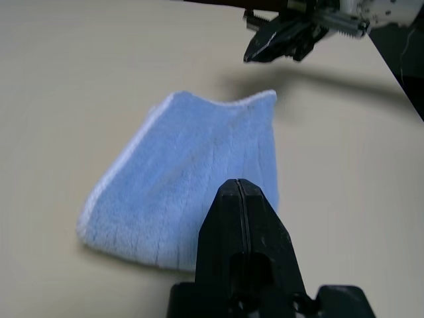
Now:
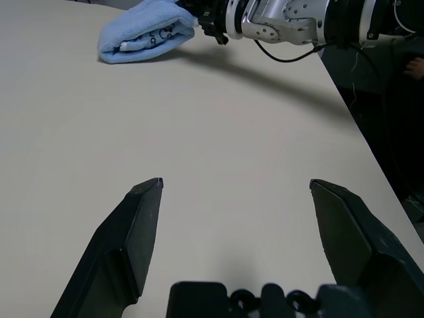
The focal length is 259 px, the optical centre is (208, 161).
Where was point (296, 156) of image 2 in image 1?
[348, 159]
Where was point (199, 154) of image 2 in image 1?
hidden
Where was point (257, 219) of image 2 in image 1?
[308, 233]
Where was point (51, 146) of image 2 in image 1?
[91, 149]
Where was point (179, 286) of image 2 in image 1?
on the gripper
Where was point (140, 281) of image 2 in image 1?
on the gripper
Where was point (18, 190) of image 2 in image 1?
[62, 198]
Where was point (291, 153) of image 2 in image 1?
[342, 155]
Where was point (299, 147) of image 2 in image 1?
[351, 148]
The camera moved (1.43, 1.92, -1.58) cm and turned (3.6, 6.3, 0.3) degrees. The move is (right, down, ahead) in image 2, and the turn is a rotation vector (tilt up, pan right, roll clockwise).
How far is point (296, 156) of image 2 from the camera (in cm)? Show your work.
Same point in image 1: (348, 159)
Lens distortion: small
With the camera's turn undone = (348, 159) rotated by (-3.6, -6.3, -0.3) degrees = (313, 174)
Shift in y = 174 - 156 = 18 px
Pixels from centre = 174 - 161 = 13 px
Depth = (focal length * move down - pixels from centre * move ahead) / shift = (259 * 1.92 - 13 * (-1.58)) / 18 = (497.28 - (-20.54)) / 18 = 517.82 / 18 = 28.8 cm
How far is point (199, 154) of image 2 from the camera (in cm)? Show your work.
Same point in image 1: hidden, so can't triangulate
Estimated depth: about 26.9 cm
